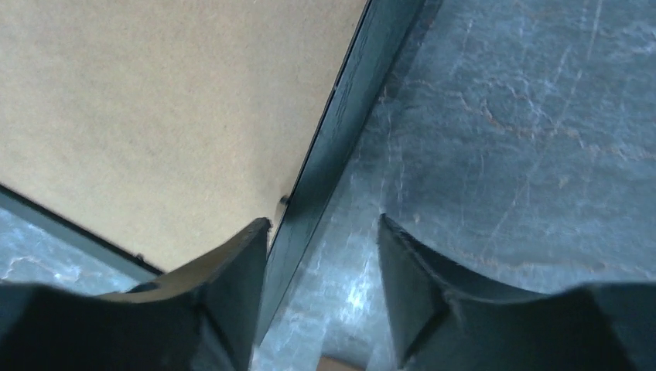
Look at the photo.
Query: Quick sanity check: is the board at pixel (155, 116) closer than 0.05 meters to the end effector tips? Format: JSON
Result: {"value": false}
